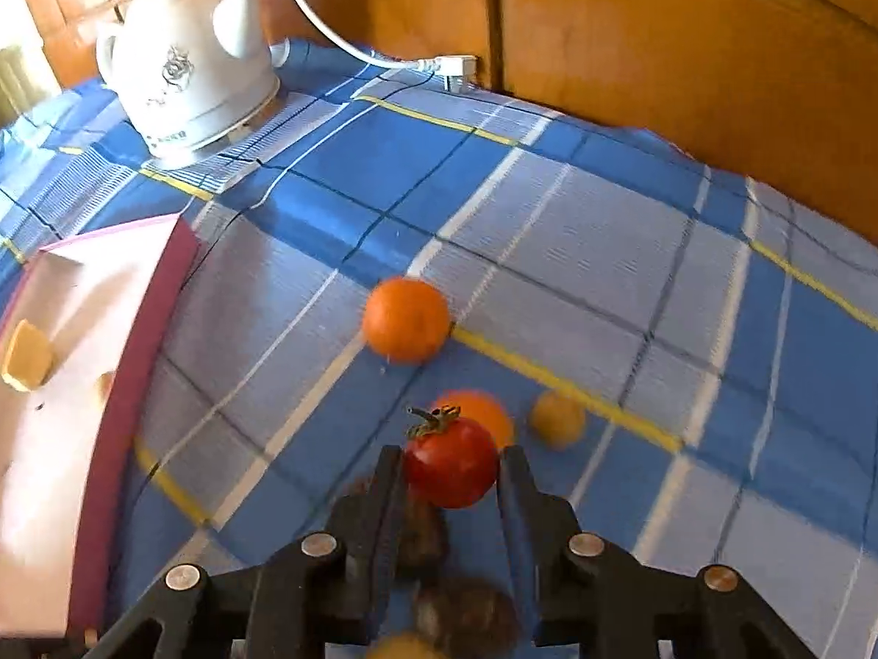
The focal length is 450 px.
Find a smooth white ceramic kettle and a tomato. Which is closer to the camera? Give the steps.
Smooth white ceramic kettle: at (188, 65), depth: about 26.8 cm
Tomato: at (450, 456), depth: about 11.5 cm
Compare the depths: 11.5 < 26.8
Answer: tomato
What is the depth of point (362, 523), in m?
0.089
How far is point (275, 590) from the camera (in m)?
0.065
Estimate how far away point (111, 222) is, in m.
0.313
